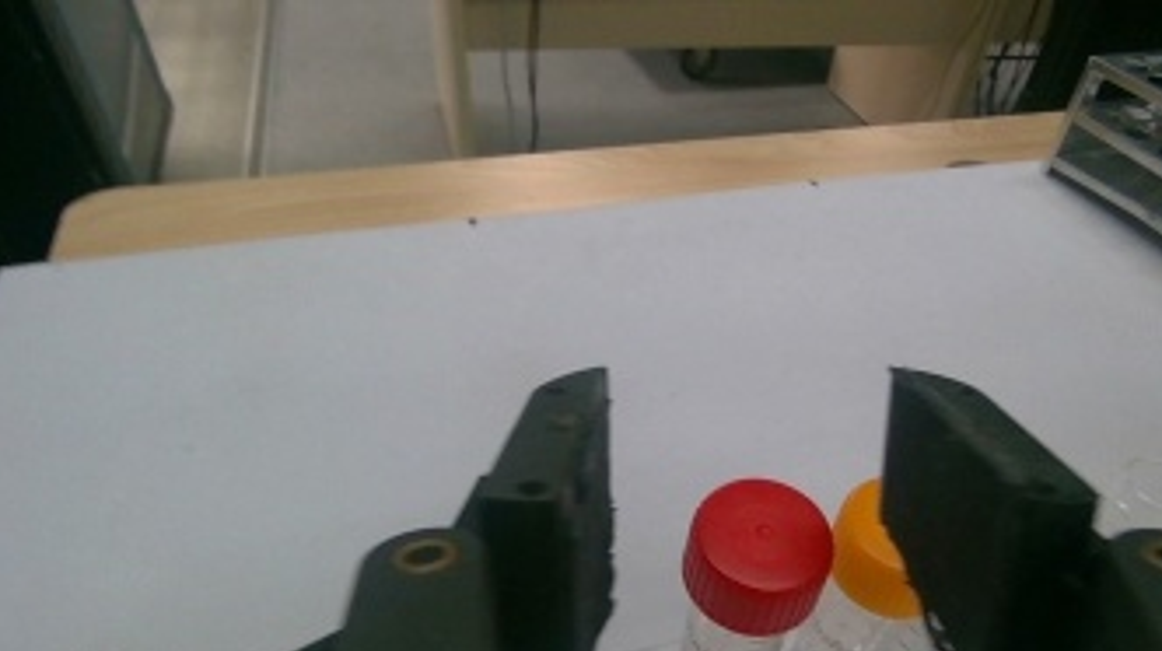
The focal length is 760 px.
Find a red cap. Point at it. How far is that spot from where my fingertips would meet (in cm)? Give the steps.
Where the fingertips would meet: pixel (738, 433), depth ≈ 11.2 cm
Red cap: pixel (757, 558), depth ≈ 10.6 cm
Ahead = object depth - fingertip depth = 10.6 - 11.2 = -0.6 cm
Right of the fingertips ≈ 0.2 cm
Down from the fingertips ≈ 1.7 cm
Straight-line distance = √(ahead² + right² + down²) = √((-0.6)² + 0.2² + 1.7²) = 1.8 cm
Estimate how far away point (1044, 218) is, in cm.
44.8
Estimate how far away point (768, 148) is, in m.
0.523
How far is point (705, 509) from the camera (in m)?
0.111
